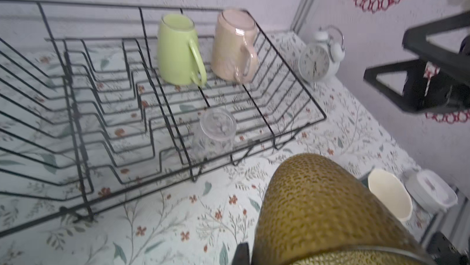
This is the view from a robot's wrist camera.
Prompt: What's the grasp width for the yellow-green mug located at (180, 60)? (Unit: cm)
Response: 8.6 centimeters

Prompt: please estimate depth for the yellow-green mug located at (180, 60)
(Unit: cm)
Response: 37.9 centimeters

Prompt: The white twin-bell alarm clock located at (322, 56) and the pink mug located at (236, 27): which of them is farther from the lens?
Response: The white twin-bell alarm clock

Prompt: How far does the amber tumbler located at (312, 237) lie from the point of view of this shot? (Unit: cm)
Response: 6.4 centimeters

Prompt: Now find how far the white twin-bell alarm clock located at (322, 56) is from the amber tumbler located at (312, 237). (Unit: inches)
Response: 22.7 inches

